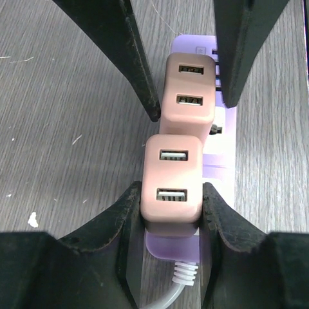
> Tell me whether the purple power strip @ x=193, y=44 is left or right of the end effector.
right
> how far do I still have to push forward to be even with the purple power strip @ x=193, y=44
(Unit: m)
about 0.106 m
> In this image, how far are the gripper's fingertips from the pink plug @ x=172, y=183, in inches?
about 1.4 in
